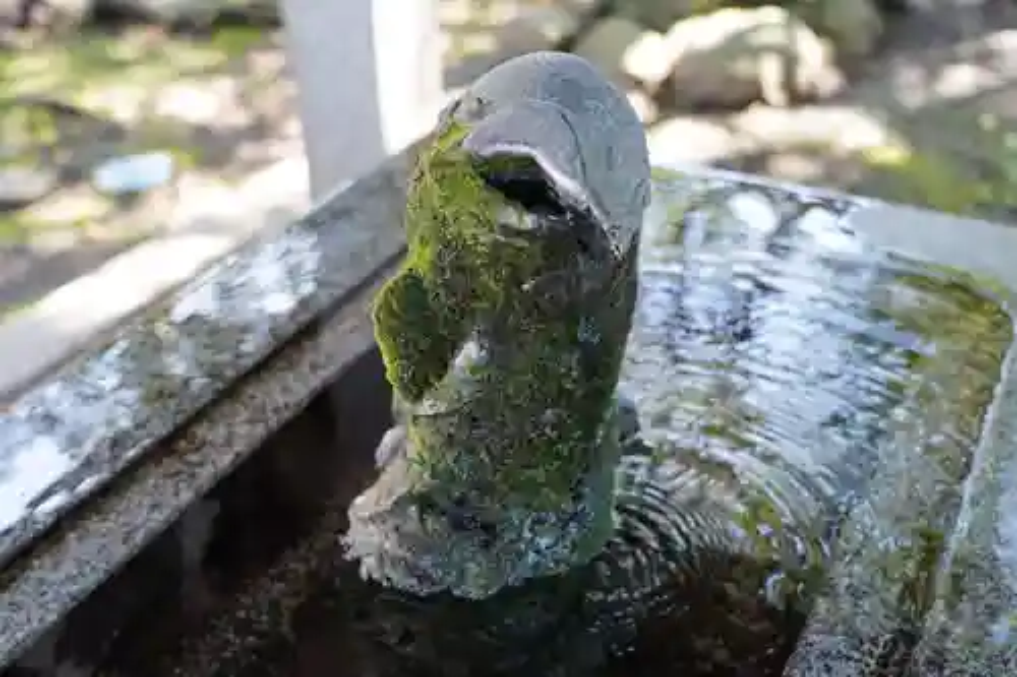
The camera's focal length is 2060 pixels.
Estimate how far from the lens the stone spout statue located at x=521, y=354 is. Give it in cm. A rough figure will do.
121 cm.
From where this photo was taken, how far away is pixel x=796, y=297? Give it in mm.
Around 1558 mm.
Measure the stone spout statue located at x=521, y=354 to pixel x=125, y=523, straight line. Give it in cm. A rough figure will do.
Somewhere around 28 cm.
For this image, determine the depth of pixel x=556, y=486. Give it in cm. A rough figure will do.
Maybe 127 cm.
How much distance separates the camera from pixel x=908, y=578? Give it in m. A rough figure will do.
I'd say 1.24 m.
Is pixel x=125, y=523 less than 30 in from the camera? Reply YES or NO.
NO
